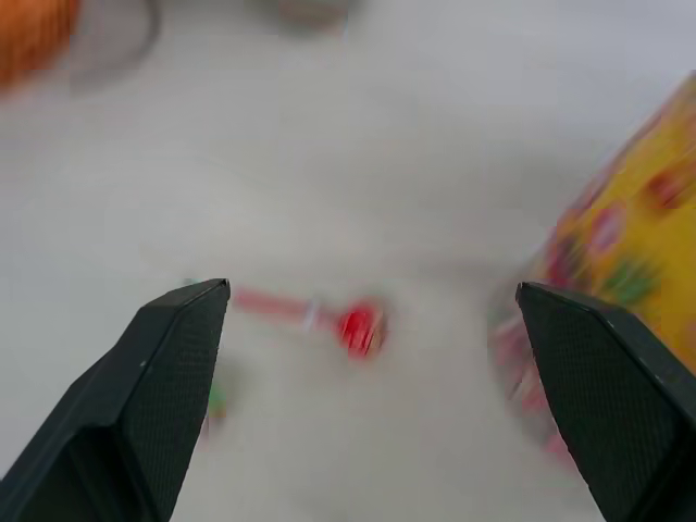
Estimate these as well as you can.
What's the depth of the point at (635,414) in this frame?
64 mm
What's the depth of the point at (173,425) in this frame?
69 mm
What's the depth of the point at (165,480) in this frame?
67 mm
What's the depth of the point at (76,424) in this frame?
55 mm
What's the depth of the point at (637,456) in this frame?
63 mm
What's the depth of the point at (646,378) in this frame?
62 mm
